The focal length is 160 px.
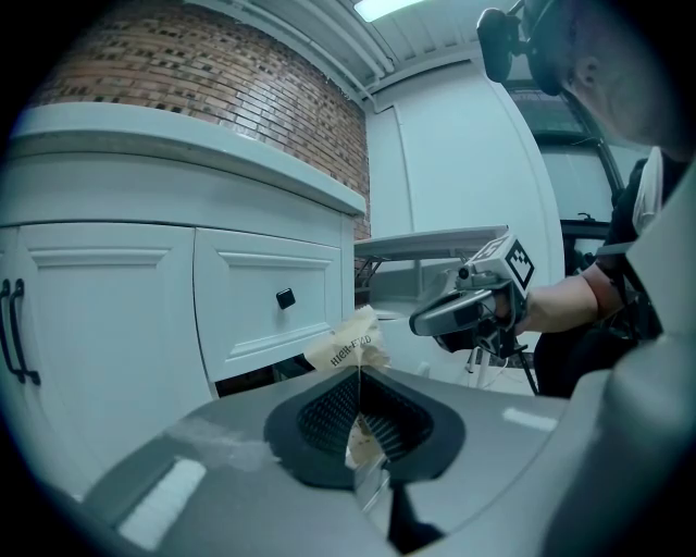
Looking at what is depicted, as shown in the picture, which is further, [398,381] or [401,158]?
[401,158]

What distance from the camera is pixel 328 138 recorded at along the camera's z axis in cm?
94.1

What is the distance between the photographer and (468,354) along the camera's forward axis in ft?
1.897

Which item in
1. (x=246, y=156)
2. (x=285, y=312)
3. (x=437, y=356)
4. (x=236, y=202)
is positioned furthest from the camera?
(x=437, y=356)

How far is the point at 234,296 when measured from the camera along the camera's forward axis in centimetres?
21.7

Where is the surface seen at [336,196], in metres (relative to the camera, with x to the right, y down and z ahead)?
(-0.031, -0.183, 0.334)

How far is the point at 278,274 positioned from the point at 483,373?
79.9 centimetres

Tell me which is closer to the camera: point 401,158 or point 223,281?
point 223,281

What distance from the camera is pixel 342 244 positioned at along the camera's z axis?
0.399m

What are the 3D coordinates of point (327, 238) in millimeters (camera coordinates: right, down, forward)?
(-52, -96, 369)

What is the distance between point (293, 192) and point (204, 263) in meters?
0.205

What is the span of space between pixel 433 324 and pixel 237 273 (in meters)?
0.281

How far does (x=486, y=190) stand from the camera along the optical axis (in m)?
0.820

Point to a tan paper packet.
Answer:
(347, 345)

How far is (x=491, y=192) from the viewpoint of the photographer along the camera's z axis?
31.64 inches

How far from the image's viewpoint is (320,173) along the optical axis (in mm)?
295

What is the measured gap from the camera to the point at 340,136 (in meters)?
1.034

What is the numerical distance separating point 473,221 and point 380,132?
118.0 centimetres
